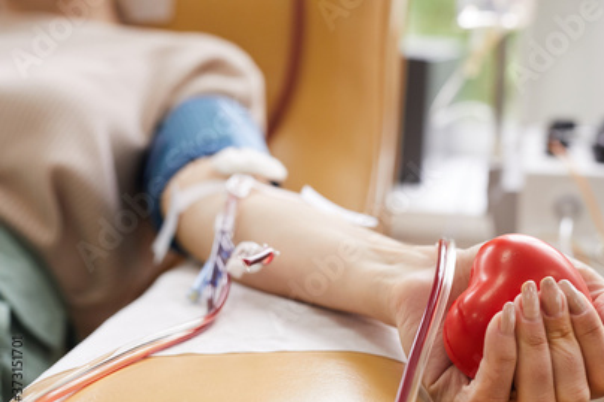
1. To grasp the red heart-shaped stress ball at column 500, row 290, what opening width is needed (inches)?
2.7
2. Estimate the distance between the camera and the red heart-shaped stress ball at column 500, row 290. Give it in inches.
20.1
